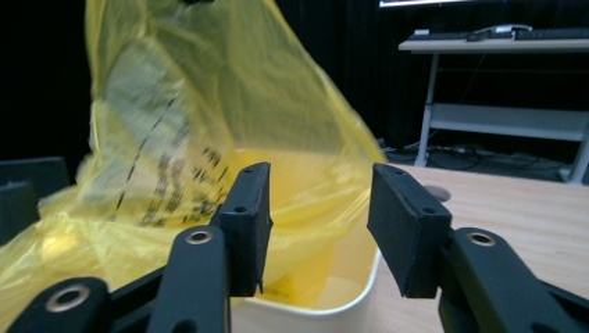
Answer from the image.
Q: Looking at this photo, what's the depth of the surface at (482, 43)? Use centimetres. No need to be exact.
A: Approx. 121 centimetres
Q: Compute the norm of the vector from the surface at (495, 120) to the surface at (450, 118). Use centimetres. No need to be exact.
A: Approx. 22 centimetres
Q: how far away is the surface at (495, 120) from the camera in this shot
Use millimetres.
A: Approx. 1618 millimetres
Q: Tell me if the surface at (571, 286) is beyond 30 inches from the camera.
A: No
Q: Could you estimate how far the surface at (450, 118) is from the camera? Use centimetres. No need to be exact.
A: Approx. 170 centimetres
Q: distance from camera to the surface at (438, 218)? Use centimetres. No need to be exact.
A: Approx. 7 centimetres
